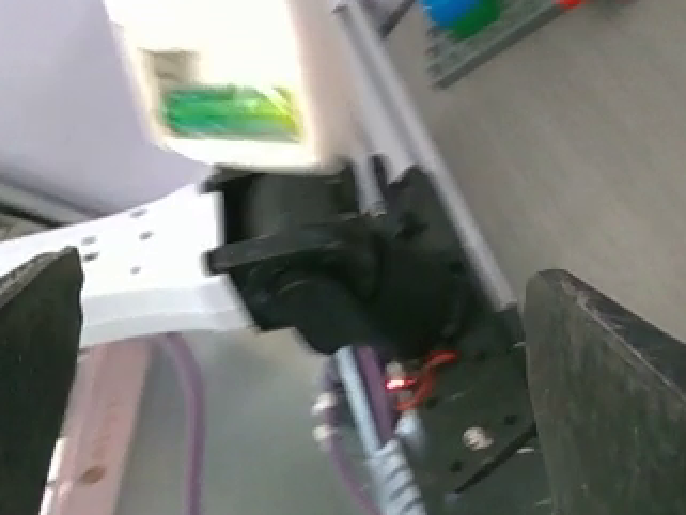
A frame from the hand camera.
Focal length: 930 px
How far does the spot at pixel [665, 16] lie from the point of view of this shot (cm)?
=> 46.7 centimeters
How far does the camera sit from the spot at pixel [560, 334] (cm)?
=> 12.9 centimeters
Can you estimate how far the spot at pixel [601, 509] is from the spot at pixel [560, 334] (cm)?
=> 2.5 centimeters
